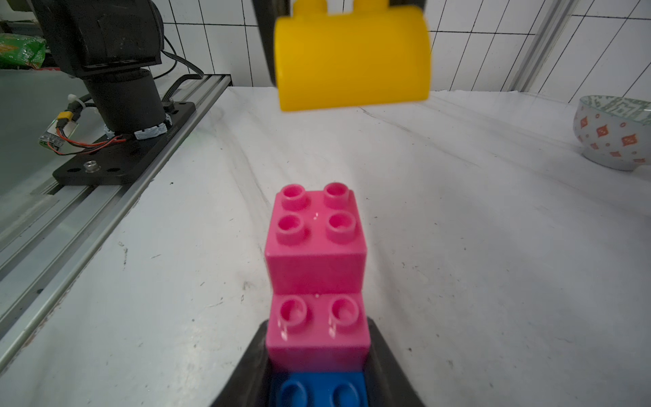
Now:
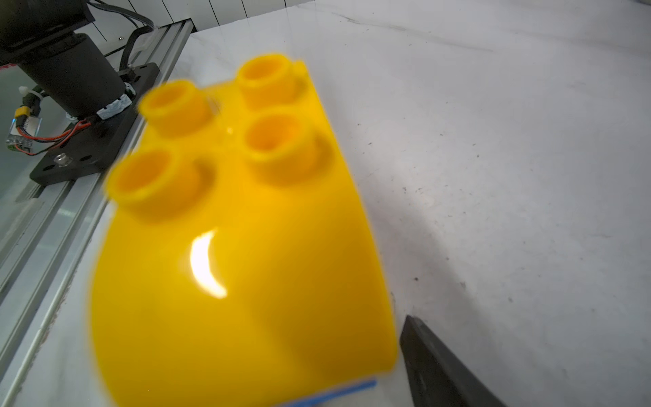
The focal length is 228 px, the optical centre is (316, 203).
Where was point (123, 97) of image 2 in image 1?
[161, 125]
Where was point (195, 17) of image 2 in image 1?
[233, 74]
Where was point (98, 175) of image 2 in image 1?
[119, 187]
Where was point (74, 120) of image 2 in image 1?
[111, 134]
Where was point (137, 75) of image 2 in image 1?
[176, 109]
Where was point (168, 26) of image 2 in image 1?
[209, 75]
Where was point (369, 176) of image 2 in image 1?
[373, 246]
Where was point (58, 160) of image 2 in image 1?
[87, 166]
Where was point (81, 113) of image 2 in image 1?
[119, 129]
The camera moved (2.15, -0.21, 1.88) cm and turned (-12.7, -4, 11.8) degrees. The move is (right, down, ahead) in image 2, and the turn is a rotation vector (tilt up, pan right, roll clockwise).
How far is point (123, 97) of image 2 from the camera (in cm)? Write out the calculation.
In image 1: (161, 125)
Lens distortion: small, but non-square pixels can throw off triangulation
Depth by eye ≈ 24.3 cm
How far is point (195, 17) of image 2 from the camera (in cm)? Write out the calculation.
In image 1: (233, 74)
Lens distortion: small, but non-square pixels can throw off triangulation
Depth by eye ≈ 44.4 cm
